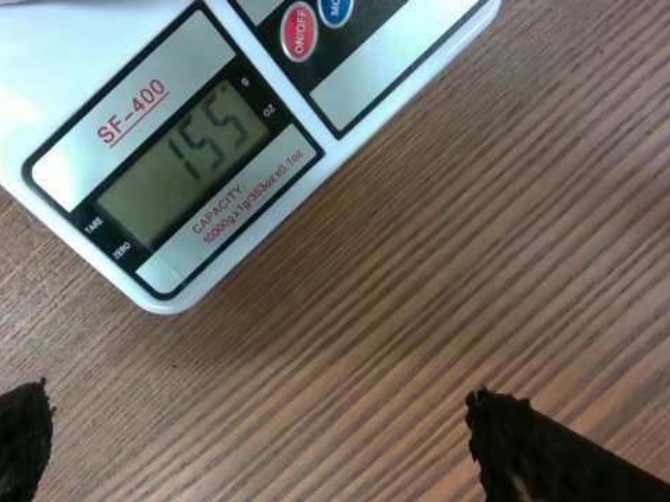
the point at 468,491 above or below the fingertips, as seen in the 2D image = Below.
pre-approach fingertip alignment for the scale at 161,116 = Left: 3.0 centimeters; up: 5.1 centimeters.
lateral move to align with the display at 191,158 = Left: 2.3 centimeters.
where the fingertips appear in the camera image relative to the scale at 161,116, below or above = Below.
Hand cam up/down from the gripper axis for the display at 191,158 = Up.
